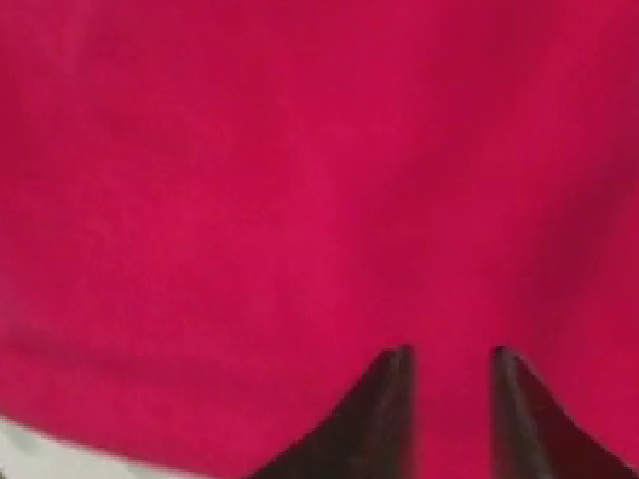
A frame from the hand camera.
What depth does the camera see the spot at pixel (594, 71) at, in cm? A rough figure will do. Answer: About 20 cm from the camera.
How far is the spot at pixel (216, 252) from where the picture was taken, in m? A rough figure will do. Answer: Depth: 0.24 m.
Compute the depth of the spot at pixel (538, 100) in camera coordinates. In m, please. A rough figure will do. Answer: 0.20 m.
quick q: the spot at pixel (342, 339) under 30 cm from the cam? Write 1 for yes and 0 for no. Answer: 1
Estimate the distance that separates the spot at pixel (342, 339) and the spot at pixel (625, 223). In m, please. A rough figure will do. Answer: That's roughly 0.07 m.
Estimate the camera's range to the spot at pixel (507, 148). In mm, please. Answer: Approximately 206 mm.
